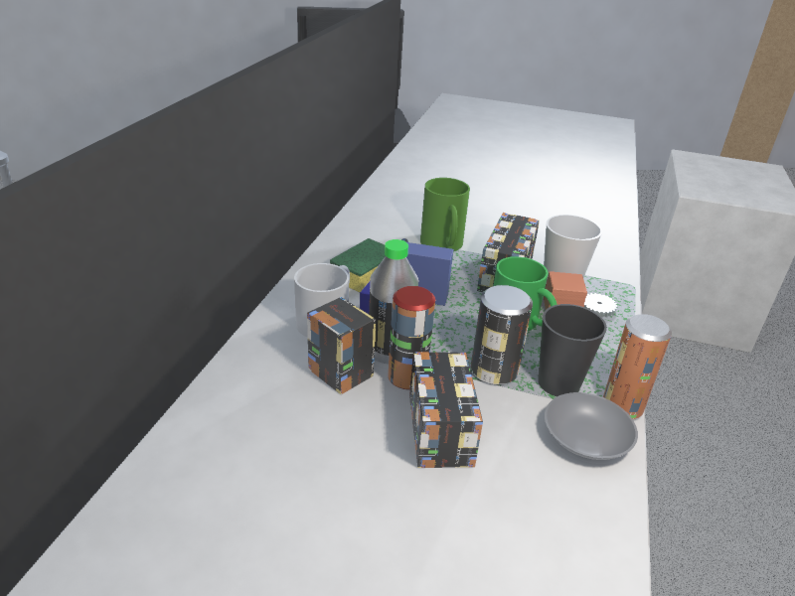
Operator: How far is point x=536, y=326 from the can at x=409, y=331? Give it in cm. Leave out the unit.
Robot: 27.6
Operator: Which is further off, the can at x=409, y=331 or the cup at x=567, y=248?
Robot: cup
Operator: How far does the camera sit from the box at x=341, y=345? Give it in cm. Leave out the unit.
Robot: 79.8
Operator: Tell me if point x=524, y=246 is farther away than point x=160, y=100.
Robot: No
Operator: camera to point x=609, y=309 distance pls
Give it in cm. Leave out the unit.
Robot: 102.9
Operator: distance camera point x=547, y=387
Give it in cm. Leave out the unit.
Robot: 86.5
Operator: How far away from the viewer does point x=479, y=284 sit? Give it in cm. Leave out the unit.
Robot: 106.2
